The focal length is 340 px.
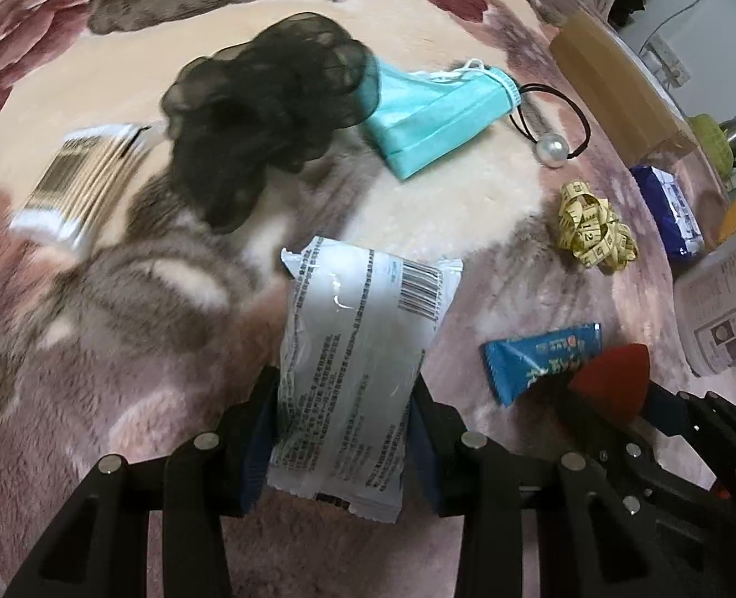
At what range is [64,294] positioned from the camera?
0.379ft

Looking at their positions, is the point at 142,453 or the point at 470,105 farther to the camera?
the point at 470,105

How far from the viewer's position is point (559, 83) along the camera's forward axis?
0.792 ft

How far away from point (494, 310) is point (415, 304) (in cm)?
7.9

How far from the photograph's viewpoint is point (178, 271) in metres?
0.130

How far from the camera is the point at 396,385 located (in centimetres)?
10.3

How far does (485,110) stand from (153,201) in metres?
0.174

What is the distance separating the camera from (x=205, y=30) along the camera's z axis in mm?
178

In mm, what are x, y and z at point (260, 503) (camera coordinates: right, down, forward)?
(-46, 91, 126)

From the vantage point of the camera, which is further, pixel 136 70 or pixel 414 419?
pixel 136 70

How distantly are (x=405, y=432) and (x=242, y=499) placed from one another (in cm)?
5.7

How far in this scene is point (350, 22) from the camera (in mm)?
187

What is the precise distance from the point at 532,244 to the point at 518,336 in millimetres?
54

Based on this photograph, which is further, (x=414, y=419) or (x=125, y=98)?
(x=125, y=98)

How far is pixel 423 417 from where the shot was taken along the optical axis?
3.54 inches

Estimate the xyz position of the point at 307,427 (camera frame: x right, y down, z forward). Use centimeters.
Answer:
(-1.8, 4.0, 9.9)

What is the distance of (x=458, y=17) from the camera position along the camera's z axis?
0.220m
